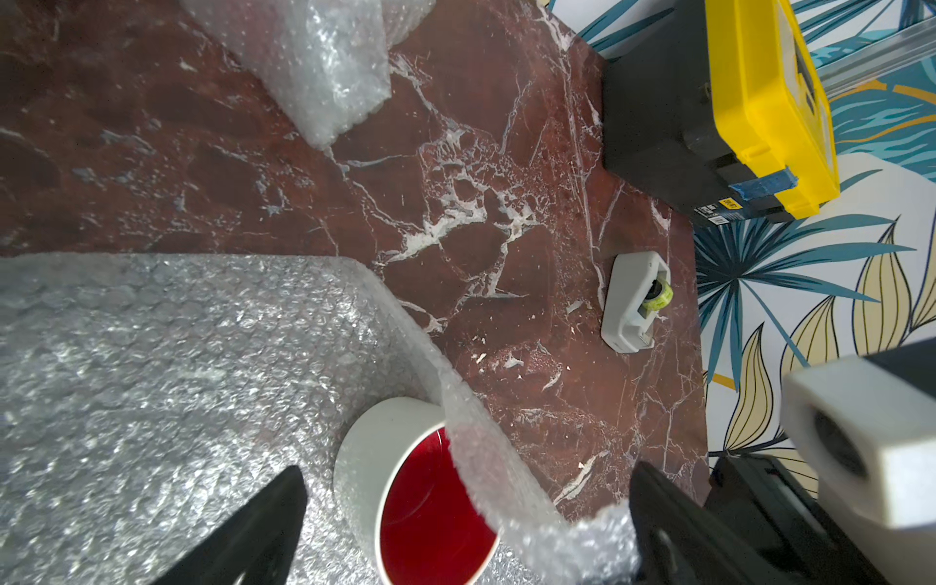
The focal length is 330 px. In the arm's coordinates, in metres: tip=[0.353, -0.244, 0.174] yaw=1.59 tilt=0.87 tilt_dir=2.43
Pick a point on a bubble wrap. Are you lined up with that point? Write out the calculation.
Bubble wrap: pixel (193, 372)
Spot straight below the gripper: (321, 401)
Offset right in the image: about -0.068 m
Offset up in the image: about 0.021 m
Image right, in the arm's axes = (cos(yaw), sin(yaw)) = (cos(1.59), sin(1.59)) = (-0.019, 1.000)
Image up, in the arm's axes = (-sin(yaw), cos(yaw)) = (-1.000, -0.019)
Move = offset right * image right + offset up * image up = -0.068 * (-0.019, 1.000) + 0.021 * (-1.000, -0.019) = (-0.020, -0.068) m
New position = tip + move = (0.353, -0.244) + (-0.020, -0.068) = (0.333, -0.312) m
Length of the move = sqrt((-0.020)^2 + (-0.068)^2) = 0.071 m
Lined up (within 0.02 m)? 0.071 >= 0.02, so no
